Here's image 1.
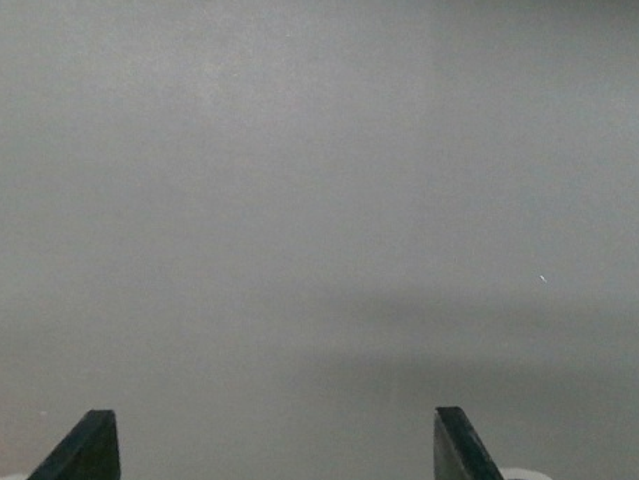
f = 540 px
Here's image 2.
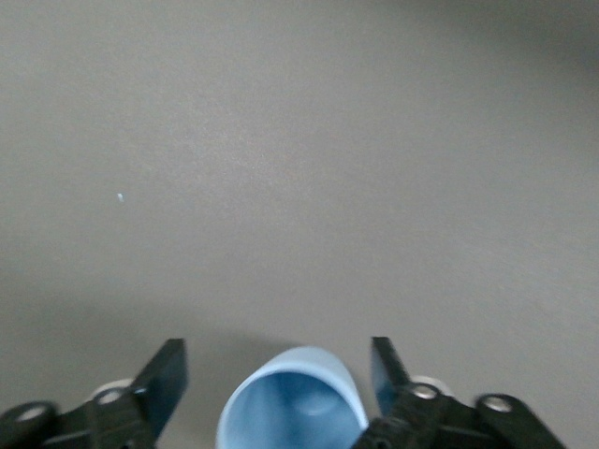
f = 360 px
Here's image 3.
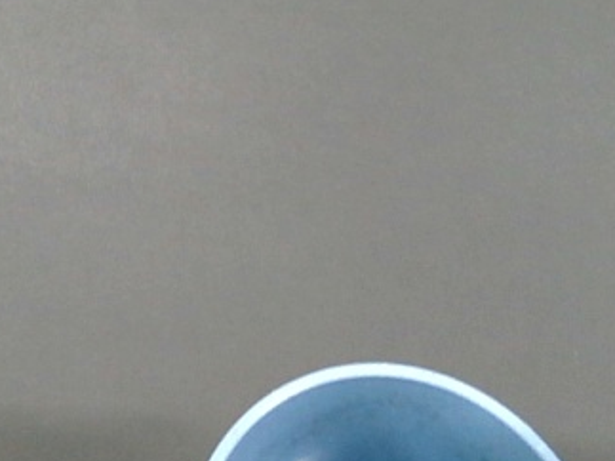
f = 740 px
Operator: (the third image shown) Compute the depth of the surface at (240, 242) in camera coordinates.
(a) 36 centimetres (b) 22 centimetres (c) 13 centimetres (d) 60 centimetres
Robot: (a)
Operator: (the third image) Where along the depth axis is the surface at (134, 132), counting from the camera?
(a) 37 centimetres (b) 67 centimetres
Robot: (a)
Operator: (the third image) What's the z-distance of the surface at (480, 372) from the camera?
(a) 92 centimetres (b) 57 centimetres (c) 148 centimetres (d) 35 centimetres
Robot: (d)
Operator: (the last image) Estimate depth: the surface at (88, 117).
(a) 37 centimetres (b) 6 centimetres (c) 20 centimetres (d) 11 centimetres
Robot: (a)
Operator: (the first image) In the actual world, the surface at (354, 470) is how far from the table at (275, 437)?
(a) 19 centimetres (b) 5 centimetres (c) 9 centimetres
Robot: (c)
